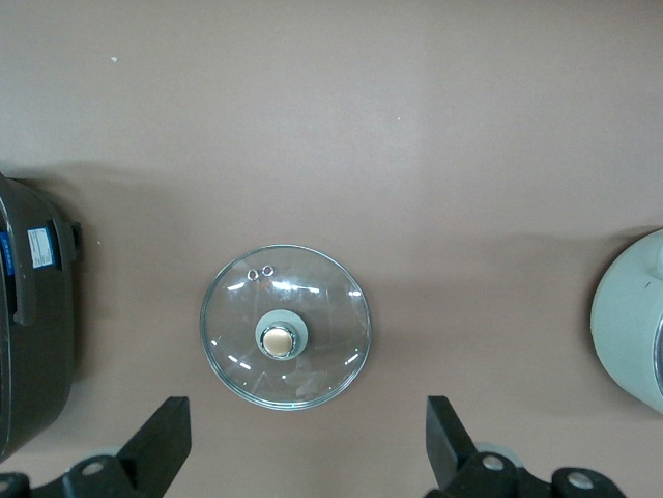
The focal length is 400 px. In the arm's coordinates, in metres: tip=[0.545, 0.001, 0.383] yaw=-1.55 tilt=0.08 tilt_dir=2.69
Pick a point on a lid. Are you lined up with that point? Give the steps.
Lid: pixel (286, 319)
Spot straight below the gripper: (337, 252)
Gap right in the image ≈ -0.068 m
Gap up in the image ≈ -0.080 m
Image right, in the arm's axes = (cos(yaw), sin(yaw)) = (cos(-1.55), sin(-1.55)) = (0.021, -1.000)
Image up, in the arm's axes = (-sin(yaw), cos(yaw)) = (1.000, 0.021)
Move = gap right * image right + gap up * image up = -0.068 * (0.021, -1.000) + (-0.080) * (1.000, 0.021) = (-0.081, 0.066) m
Target = tip + move = (0.545, 0.001) + (-0.081, 0.066) = (0.464, 0.067) m
Distance to move = sqrt((-0.081)^2 + 0.066^2) = 0.104 m
Lined up (within 0.02 m)? 0.104 >= 0.02, so no
